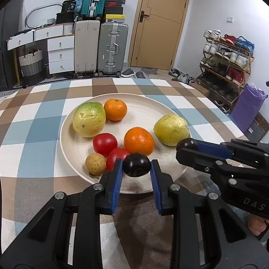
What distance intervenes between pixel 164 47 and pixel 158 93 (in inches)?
76.10

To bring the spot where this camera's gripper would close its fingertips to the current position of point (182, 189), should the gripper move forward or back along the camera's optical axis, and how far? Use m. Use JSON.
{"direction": "back", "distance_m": 0.058}

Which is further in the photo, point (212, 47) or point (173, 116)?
point (212, 47)

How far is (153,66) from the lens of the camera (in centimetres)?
193.9

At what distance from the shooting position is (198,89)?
1251 millimetres

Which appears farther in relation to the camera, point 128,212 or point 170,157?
point 170,157

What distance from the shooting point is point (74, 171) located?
0.137 m

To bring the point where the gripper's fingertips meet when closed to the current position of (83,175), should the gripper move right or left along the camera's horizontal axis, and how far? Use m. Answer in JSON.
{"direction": "left", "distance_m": 0.050}

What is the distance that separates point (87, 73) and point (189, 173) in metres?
1.586

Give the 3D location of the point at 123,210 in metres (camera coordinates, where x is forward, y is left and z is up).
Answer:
(0.116, 0.012, -0.079)

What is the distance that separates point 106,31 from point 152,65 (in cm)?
107.6

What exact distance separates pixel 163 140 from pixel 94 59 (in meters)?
1.495

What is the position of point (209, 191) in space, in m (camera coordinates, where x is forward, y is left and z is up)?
(0.140, -0.102, -0.079)

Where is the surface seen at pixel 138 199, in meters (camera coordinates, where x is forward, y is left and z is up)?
(0.127, -0.004, -0.072)

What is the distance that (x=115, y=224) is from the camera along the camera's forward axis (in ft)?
0.338

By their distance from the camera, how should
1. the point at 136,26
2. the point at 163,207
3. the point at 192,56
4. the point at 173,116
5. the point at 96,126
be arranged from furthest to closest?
the point at 192,56, the point at 136,26, the point at 173,116, the point at 96,126, the point at 163,207

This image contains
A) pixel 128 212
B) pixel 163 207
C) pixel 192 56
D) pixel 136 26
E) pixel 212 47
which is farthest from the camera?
pixel 192 56

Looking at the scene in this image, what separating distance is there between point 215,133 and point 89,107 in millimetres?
259

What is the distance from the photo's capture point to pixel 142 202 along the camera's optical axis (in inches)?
4.96

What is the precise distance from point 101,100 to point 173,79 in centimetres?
169.7

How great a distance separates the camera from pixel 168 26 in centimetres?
141.1

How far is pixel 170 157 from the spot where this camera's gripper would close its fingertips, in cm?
6.8

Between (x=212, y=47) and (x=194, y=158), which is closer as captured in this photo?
(x=194, y=158)

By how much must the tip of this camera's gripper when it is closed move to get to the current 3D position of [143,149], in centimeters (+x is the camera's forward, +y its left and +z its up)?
(2.1, -0.9, 1.2)

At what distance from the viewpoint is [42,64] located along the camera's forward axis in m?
1.069

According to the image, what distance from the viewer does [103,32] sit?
3.417 ft

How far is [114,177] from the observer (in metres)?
0.092
